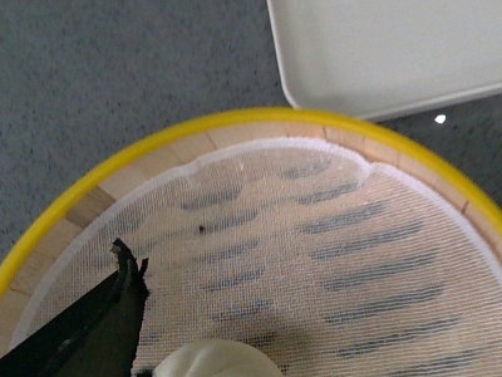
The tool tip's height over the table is 134 mm.
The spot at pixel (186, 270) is 27 mm above the table.
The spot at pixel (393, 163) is 53 mm above the table.
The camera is 234 mm above the table.
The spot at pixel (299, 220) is 27 mm above the table.
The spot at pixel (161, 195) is 37 mm above the table.
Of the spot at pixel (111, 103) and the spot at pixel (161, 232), the spot at pixel (161, 232) is higher.
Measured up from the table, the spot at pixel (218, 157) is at 45 mm.
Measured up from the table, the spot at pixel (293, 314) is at 26 mm.
